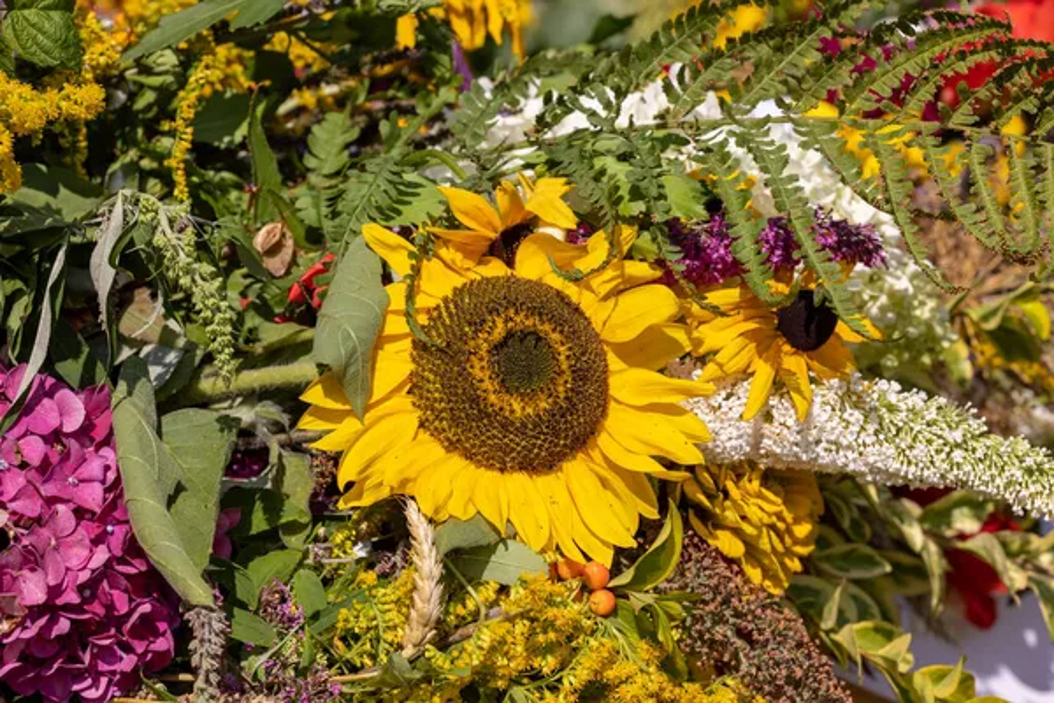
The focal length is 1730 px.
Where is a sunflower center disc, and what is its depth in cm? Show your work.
Pixel: (510, 375)
Edge pixels: (431, 315), (591, 438)
Size in pixels = √((591 - 431)² + (438 - 315)²) = 202 px
True size ≈ 8.4 cm
Depth = focal length × true size / size in pixels = 1730 × 8.4 / 202 = 71.9 cm
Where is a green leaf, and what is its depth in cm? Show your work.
Pixel: (151, 484)
Edge pixels: (123, 364), (188, 603)
Size in pixels = √((188 - 123)² + (603 - 364)²) = 248 px
True size ≈ 9.4 cm
Depth = focal length × true size / size in pixels = 1730 × 9.4 / 248 = 65.6 cm
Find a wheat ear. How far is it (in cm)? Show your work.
Pixel: (422, 582)
Edge pixels: (417, 505), (417, 654)
Size in pixels = 654 - 505 = 149 px
True size ≈ 5.8 cm
Depth = focal length × true size / size in pixels = 1730 × 5.8 / 149 = 67.3 cm
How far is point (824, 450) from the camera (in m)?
0.75
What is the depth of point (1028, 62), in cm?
70.4
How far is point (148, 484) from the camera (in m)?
0.66
